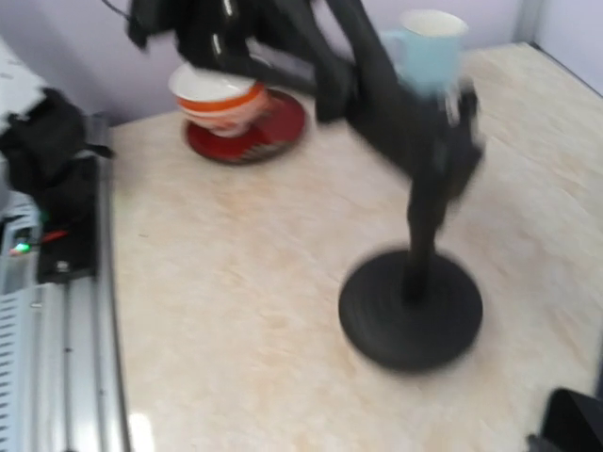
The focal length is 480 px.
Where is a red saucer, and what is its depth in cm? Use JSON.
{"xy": [277, 129], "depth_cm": 60.5}
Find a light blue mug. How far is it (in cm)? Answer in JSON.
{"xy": [436, 71], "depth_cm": 58.6}
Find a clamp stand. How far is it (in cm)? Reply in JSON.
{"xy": [409, 303], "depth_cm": 37.1}
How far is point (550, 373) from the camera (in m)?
0.36
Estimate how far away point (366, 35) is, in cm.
19.4
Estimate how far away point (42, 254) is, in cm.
47.5
